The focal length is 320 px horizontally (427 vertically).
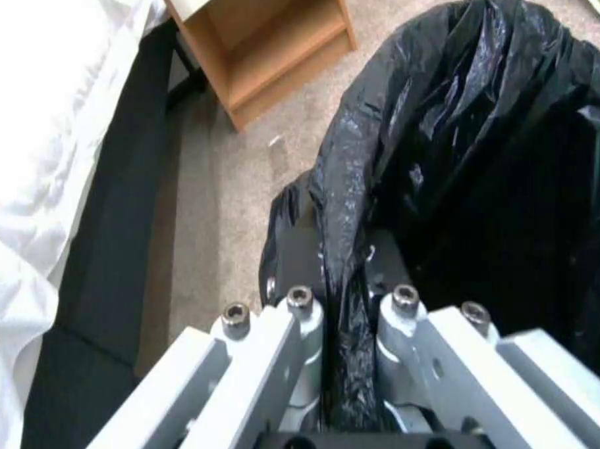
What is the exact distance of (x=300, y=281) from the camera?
0.322 feet

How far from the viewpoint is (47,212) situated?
33.8cm

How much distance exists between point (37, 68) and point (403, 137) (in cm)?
45.2

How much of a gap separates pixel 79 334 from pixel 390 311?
425 mm

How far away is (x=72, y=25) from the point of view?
18.05 inches

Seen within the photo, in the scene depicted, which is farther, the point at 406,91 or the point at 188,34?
the point at 188,34

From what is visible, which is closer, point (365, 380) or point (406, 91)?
point (365, 380)

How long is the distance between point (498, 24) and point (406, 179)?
0.200ft

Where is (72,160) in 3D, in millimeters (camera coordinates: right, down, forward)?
(-283, -60, 399)

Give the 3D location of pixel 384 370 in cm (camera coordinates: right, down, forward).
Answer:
(2.4, 3.1, 9.1)

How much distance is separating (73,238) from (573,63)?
1.673 ft

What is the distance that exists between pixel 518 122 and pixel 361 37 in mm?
889

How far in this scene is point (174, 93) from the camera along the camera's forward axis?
4.181 ft

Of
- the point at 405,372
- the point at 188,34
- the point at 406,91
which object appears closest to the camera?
the point at 405,372

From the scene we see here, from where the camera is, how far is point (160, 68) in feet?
2.823

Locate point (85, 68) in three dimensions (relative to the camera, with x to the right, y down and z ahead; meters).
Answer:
(-0.309, -0.169, 0.461)

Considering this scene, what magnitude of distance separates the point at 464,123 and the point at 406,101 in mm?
34

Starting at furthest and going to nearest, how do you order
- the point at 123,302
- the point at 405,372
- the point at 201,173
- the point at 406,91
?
the point at 201,173 > the point at 123,302 > the point at 406,91 > the point at 405,372

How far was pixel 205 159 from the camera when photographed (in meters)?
1.009

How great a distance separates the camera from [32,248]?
1.001 ft

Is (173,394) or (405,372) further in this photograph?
(405,372)

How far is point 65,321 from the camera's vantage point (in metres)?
0.374

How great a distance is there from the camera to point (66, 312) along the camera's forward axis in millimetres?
379
